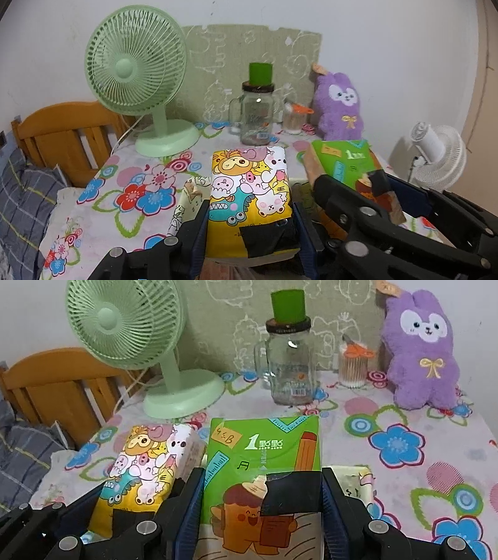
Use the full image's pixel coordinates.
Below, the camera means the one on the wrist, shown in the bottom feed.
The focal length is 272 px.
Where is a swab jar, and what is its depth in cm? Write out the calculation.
Position in the image: (355, 368)
Endpoints: (338, 363), (368, 366)
Size in pixels = √((368 − 338)² + (366 − 363)²) = 30 px
True size ≈ 5.5 cm
Depth = focal length × true size ÷ size in pixels = 272 × 5.5 ÷ 30 = 49.9 cm
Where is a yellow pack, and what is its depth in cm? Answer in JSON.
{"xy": [144, 469], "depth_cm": 13.6}
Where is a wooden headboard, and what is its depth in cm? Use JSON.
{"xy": [57, 391], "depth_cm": 75.1}
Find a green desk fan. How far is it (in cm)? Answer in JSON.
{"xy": [127, 324], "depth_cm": 34.5}
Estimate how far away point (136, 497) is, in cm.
12.5
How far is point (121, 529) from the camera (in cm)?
11.4
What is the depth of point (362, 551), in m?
0.069
